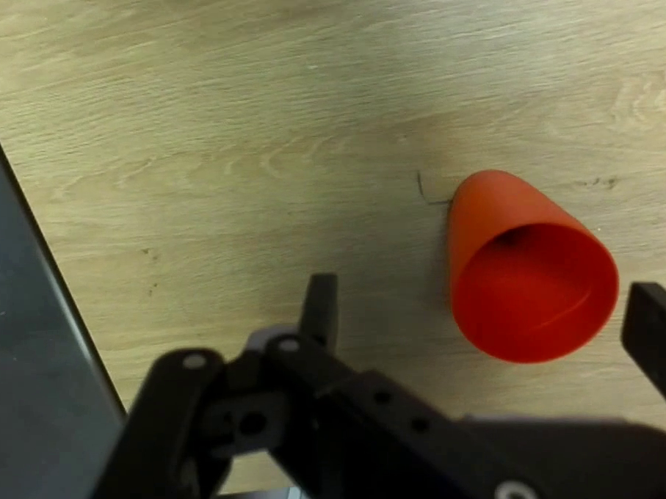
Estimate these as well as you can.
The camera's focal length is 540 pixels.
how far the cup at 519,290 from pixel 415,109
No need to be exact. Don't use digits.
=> Five inches
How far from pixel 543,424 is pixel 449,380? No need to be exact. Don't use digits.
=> Fourteen inches
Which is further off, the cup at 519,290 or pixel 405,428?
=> The cup at 519,290
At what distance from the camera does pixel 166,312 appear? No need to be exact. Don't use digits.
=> Eighteen inches
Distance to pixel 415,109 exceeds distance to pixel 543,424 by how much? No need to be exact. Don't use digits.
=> Eleven inches
